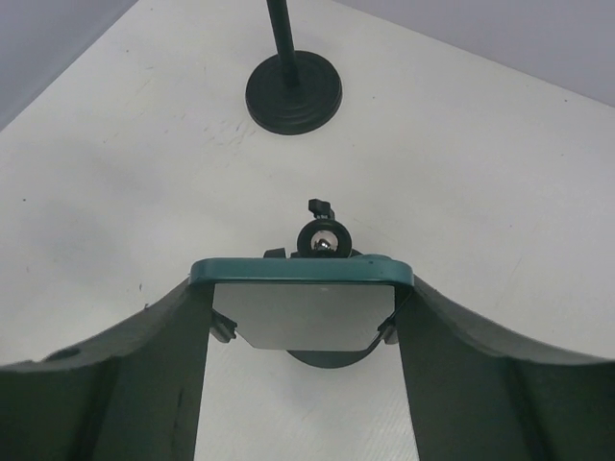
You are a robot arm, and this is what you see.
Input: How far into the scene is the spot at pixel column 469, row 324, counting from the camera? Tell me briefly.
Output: Looks like 3.6 in.
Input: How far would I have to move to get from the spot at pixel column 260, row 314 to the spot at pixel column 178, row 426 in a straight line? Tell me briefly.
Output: Just about 2.1 in.
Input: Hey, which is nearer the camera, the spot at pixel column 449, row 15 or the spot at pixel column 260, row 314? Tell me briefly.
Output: The spot at pixel column 260, row 314 is the nearer one.
